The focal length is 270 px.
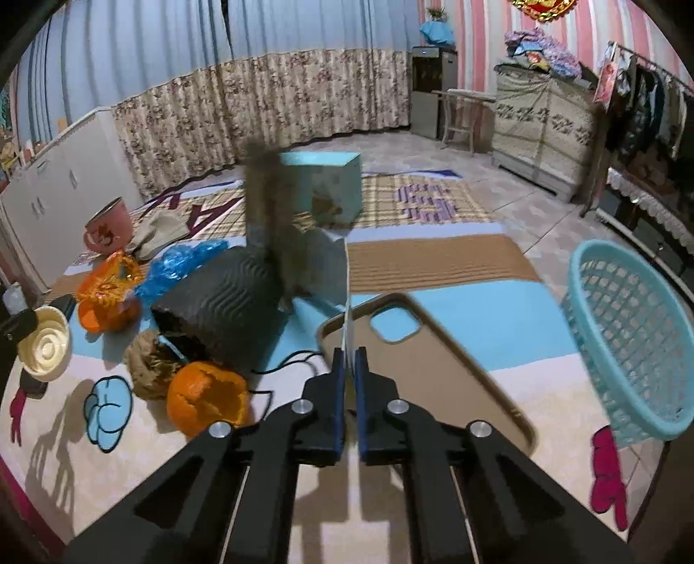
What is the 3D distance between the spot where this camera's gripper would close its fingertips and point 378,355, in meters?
0.040

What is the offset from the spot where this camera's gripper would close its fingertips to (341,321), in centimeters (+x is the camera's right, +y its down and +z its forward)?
(-0.6, -1.1, 5.3)

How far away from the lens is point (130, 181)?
1.273m

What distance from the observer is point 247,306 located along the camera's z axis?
14.5 centimetres

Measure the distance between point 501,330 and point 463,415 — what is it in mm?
74

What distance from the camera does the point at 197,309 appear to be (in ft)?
0.405

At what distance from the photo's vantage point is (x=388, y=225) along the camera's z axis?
0.907 feet

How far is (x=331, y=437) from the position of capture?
0.067 metres

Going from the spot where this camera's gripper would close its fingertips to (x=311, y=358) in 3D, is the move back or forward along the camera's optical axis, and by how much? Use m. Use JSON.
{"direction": "forward", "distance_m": 0.038}

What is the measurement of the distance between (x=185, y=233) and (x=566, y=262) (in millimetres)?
1353

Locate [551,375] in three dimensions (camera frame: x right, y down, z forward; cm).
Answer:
(13.9, 6.2, 13.6)

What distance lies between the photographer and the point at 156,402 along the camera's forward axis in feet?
0.457

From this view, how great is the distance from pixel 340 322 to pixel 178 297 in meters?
0.106

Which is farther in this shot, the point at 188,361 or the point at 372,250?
the point at 372,250

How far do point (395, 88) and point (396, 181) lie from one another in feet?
8.698

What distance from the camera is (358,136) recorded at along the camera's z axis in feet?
7.805

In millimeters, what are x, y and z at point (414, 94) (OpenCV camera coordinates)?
(684, -1951, 2172)

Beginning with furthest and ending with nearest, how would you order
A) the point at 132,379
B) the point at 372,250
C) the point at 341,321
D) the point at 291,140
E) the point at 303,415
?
the point at 291,140, the point at 372,250, the point at 341,321, the point at 132,379, the point at 303,415

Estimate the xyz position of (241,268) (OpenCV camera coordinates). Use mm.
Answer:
(-65, -10, 153)

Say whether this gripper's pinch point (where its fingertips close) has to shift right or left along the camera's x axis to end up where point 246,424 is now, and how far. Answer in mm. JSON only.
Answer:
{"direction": "left", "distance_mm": 57}

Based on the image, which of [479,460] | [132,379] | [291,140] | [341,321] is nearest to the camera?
[479,460]

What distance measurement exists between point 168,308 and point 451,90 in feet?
8.273

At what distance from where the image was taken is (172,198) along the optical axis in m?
0.394

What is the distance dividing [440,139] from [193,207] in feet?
8.508

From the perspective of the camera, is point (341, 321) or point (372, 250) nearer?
point (341, 321)

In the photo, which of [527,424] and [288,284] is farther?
[288,284]

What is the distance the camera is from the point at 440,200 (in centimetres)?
31.1
